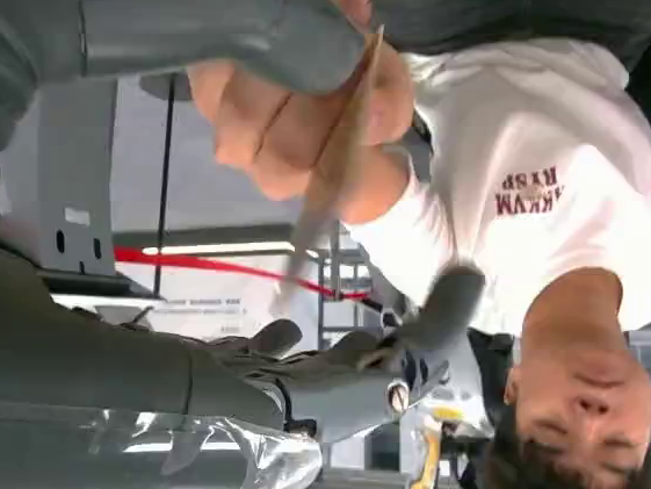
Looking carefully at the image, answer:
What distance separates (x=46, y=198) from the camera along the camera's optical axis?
1032mm

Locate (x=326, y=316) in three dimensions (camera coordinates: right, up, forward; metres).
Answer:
(0.021, -0.949, 6.648)

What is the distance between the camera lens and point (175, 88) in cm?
233.4

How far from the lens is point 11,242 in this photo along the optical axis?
40.13 inches

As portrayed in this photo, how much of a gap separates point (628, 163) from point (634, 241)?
107 millimetres

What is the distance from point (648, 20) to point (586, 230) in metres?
0.34

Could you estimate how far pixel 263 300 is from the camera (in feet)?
17.84

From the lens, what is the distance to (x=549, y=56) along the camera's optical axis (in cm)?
74.9

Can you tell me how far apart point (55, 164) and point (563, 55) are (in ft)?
3.23

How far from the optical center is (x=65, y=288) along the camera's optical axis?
1023 millimetres

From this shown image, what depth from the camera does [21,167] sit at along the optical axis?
1033mm

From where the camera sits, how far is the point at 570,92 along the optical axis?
717 mm

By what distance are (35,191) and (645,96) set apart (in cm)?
121.3

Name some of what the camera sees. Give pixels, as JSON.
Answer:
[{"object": "card", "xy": [338, 157]}]

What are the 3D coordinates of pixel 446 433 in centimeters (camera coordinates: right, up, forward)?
(42.0, -65.8, 173.4)
